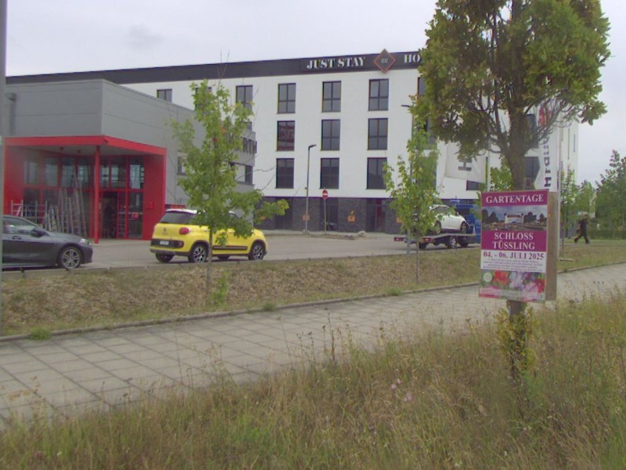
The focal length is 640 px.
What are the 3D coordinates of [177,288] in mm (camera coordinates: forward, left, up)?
(16418, 3497, -1308)

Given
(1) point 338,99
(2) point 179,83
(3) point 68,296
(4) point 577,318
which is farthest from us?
(2) point 179,83

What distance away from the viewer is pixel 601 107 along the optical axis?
508cm

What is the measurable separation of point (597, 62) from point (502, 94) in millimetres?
1066

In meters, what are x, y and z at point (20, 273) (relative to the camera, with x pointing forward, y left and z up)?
(15.28, 7.04, -0.87)

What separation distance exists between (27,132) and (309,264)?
597 inches

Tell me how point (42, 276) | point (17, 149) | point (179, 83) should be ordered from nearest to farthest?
point (42, 276), point (17, 149), point (179, 83)

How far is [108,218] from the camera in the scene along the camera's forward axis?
32.8 meters

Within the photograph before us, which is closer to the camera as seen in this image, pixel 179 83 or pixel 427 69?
pixel 427 69

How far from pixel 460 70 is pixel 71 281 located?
12.5m

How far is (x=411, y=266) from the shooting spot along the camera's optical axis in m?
24.2

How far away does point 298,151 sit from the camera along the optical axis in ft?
182

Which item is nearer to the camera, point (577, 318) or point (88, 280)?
point (577, 318)

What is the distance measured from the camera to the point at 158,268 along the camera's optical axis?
1773 centimetres

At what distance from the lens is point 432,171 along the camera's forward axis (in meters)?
19.0

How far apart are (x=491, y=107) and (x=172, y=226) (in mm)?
14314

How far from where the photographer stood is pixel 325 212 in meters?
55.1

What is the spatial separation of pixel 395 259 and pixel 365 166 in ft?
98.5

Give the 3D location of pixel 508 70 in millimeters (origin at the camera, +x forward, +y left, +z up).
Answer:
(5245, -1595, 1290)

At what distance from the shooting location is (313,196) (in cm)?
5499

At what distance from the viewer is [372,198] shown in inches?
2118

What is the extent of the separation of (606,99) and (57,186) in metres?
29.6
